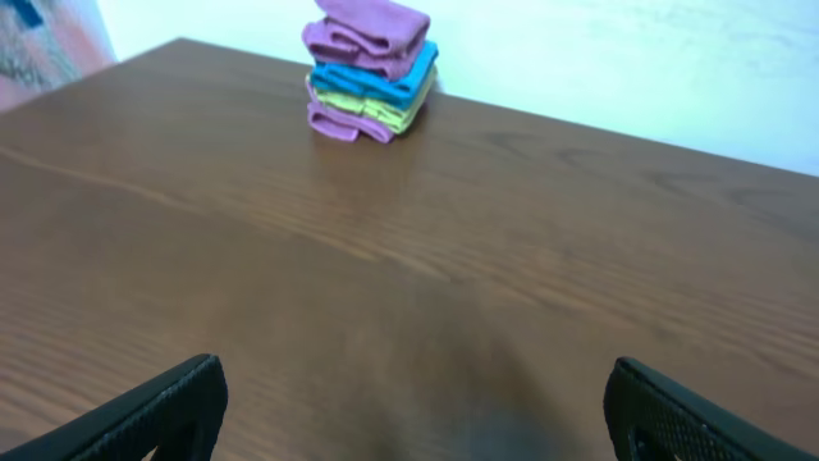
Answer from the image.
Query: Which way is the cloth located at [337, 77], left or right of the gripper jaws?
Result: Left.
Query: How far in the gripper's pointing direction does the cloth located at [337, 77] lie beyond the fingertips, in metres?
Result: Around 0.407 metres.
